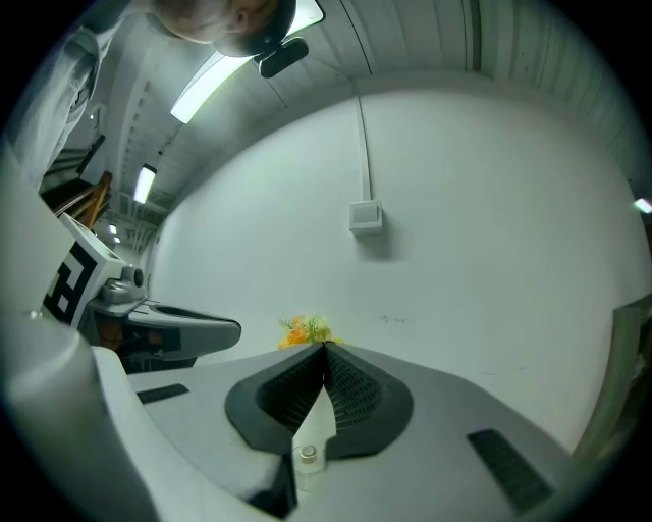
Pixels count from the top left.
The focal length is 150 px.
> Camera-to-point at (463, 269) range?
Around 30.4 centimetres
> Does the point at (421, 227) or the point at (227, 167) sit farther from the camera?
The point at (227, 167)
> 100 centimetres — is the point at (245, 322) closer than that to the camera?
Yes
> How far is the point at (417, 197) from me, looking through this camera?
Around 39.2 centimetres
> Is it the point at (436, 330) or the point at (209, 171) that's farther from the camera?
The point at (209, 171)
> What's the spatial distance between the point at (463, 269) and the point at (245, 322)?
Around 71.8 centimetres
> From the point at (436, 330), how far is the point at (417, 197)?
Around 35.7 centimetres
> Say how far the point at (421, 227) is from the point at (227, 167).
Around 141.2 centimetres
